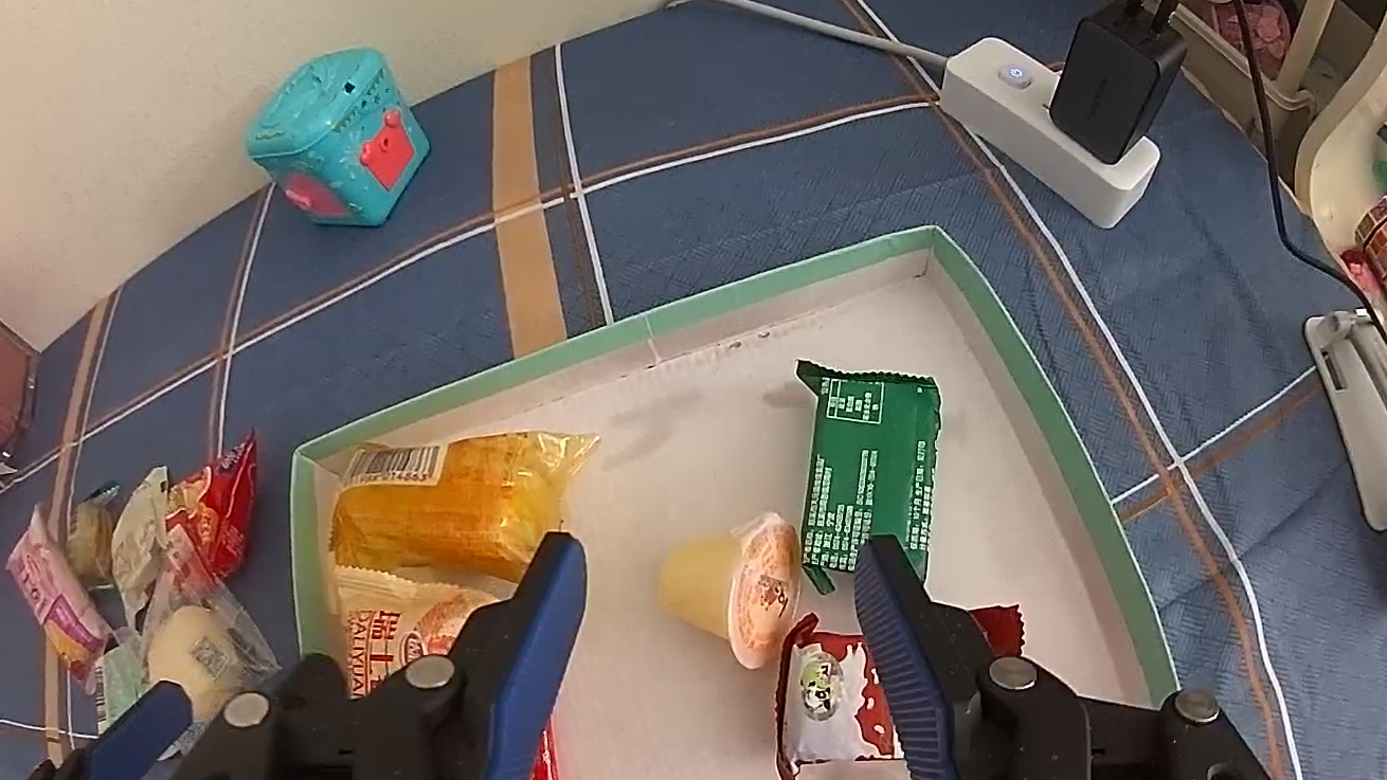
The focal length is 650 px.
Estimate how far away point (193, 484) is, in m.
0.22
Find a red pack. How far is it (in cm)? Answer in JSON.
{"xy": [211, 502], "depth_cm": 22.2}
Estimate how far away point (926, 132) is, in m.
0.30
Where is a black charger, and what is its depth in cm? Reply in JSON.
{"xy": [1122, 62], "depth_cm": 20.1}
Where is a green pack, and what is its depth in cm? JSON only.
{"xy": [875, 421], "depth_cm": 21.0}
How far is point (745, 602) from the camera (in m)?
0.18
